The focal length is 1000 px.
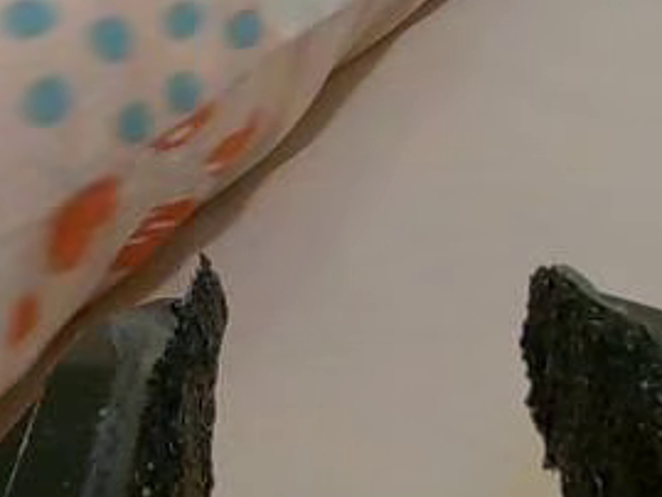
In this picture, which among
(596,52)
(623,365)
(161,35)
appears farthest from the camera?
(596,52)

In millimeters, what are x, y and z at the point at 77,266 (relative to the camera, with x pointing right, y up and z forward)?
(-78, -6, 302)

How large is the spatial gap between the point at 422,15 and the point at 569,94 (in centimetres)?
9.9

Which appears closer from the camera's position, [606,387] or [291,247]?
[606,387]

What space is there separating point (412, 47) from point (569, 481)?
34.1cm

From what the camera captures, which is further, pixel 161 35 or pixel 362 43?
pixel 362 43

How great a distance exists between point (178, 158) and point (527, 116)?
0.128 m

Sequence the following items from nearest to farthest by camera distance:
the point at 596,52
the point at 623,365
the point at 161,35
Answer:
the point at 623,365, the point at 161,35, the point at 596,52

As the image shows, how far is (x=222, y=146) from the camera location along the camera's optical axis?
0.340 metres

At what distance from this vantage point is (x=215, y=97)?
0.327 metres

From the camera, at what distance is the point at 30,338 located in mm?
294

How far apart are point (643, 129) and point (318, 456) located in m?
0.162

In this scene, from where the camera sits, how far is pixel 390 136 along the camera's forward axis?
37.5cm

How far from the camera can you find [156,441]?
0.242 feet

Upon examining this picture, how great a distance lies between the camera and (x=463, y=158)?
35.2cm

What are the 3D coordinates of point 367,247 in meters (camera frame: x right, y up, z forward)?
(0.012, 0.000, 0.327)

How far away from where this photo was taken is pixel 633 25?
1.283ft

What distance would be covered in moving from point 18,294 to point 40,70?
6.4cm

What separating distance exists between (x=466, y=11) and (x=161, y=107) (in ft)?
0.585

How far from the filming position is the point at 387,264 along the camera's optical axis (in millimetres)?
318

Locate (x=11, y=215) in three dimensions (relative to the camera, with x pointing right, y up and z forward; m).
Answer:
(-0.088, 0.009, 0.269)

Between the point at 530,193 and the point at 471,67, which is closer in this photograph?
the point at 530,193

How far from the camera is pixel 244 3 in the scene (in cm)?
33.1
